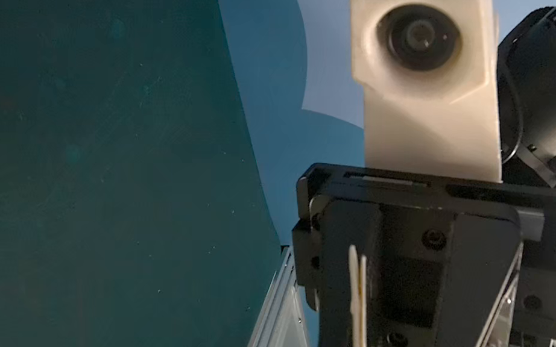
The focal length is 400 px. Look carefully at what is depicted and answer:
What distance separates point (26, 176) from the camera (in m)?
0.284

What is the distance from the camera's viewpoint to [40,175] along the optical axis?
0.292m

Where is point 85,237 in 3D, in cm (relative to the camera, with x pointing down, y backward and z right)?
(4.1, -32.5, -13.0)

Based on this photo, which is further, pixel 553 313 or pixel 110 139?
pixel 110 139

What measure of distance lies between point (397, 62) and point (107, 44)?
1.043 ft

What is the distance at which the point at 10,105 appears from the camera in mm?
275

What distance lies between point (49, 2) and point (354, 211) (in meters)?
0.275

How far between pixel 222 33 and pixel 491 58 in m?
0.515

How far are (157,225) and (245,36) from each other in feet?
1.014

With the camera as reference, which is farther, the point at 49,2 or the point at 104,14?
the point at 104,14

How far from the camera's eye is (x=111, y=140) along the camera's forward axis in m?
0.355

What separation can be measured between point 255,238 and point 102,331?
315mm

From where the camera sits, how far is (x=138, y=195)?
0.383 m

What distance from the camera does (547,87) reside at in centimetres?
16.3

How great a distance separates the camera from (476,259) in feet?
0.361

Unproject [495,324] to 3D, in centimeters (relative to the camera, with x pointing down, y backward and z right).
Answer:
(4.0, -10.6, 6.1)

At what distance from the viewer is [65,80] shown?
0.314 meters

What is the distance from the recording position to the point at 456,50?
8.3 centimetres

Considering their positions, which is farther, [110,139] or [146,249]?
[146,249]

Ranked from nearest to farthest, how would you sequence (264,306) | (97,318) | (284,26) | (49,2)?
1. (49,2)
2. (97,318)
3. (284,26)
4. (264,306)

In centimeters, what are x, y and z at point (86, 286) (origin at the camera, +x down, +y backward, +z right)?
(7.2, -32.3, -12.8)

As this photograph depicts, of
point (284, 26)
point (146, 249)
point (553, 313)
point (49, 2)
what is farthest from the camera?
point (284, 26)

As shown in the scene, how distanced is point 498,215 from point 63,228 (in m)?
0.282
